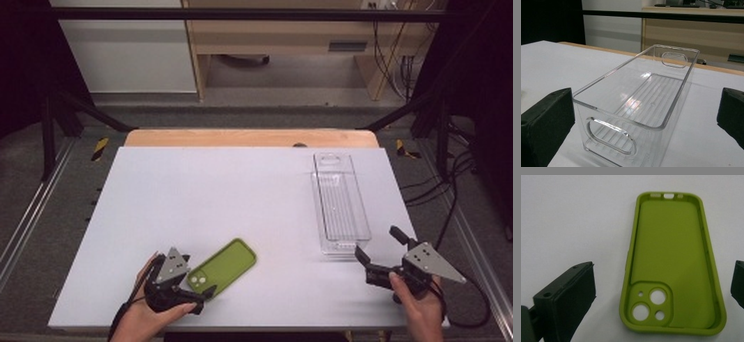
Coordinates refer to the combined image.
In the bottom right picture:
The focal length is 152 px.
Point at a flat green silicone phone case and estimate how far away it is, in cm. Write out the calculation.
Position in the image: (672, 261)
Endpoints: (626, 260), (715, 265)
Apparent size = √((715 - 626)² + (265 - 260)²) = 89 px
Physical size ≈ 8.0 cm
Depth = focal length · physical size / apparent size = 152 · 8.0 / 89 = 13.7 cm
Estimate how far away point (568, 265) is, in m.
0.142
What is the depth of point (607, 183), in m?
0.214
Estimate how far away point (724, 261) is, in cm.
14.5
